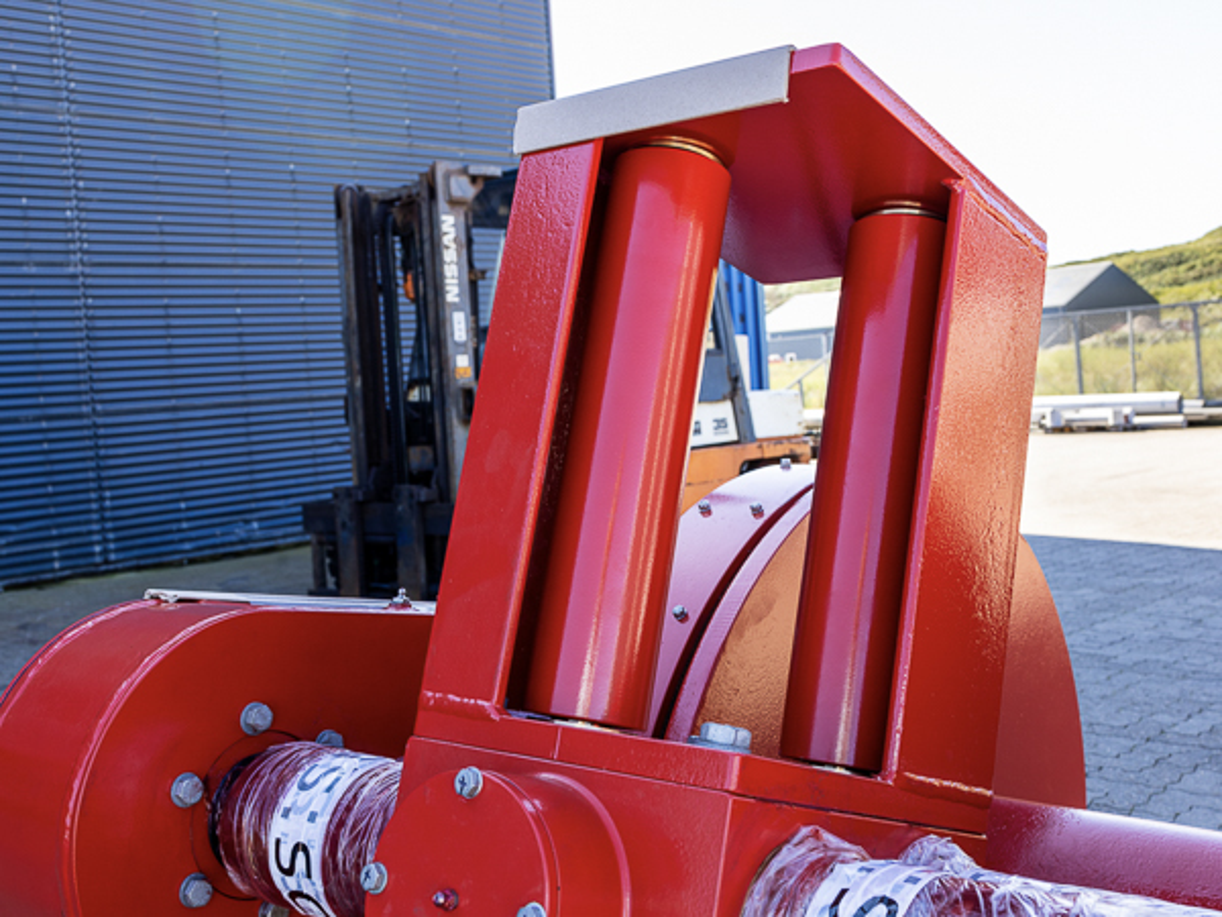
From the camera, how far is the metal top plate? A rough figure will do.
I'd estimate 1.4 meters.
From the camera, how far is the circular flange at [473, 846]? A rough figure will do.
I'd estimate 1.3 meters.
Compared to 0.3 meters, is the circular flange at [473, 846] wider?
Nope.
